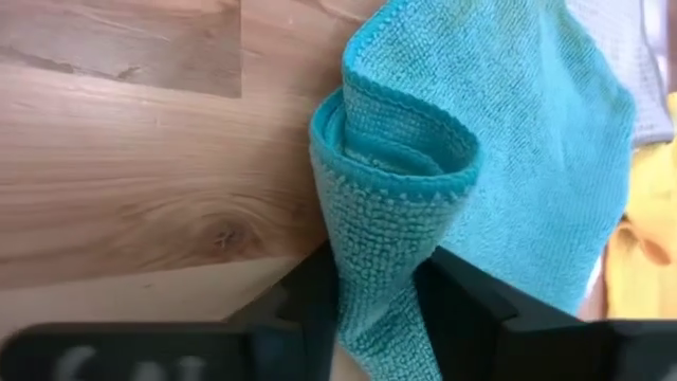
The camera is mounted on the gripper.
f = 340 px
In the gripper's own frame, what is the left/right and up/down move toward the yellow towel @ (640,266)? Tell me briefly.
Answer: The gripper should go 0.232 m right and 0.093 m down.
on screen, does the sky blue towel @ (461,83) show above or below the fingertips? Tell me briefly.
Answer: The sky blue towel @ (461,83) appears above the fingertips in the photo.
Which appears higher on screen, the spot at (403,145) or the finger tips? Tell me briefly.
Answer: The spot at (403,145) is higher in the image.
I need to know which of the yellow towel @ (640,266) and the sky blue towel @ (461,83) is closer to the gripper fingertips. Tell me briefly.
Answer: Nearer: the sky blue towel
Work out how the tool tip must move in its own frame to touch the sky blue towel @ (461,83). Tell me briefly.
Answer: Shift 0.036 m right, 0.051 m up and 0.041 m forward.
